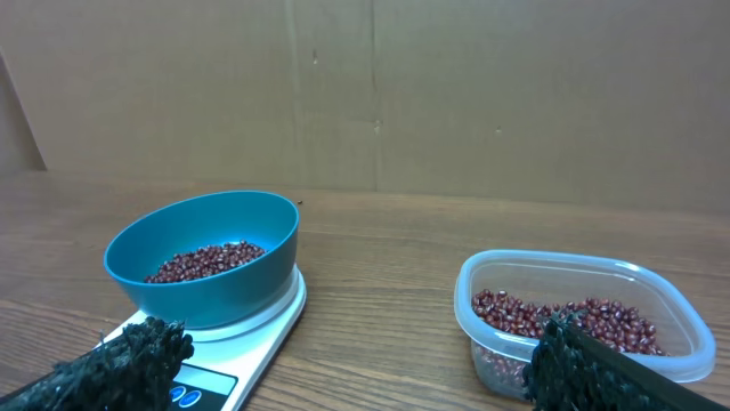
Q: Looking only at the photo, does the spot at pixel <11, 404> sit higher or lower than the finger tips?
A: lower
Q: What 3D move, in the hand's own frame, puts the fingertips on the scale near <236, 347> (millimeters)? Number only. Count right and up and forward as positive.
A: (-107, -169, +160)
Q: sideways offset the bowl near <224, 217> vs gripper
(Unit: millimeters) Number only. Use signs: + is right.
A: -157
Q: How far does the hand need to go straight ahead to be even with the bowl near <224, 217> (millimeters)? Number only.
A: 297
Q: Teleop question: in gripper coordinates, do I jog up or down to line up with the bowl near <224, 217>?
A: down
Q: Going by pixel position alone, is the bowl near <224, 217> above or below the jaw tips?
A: above
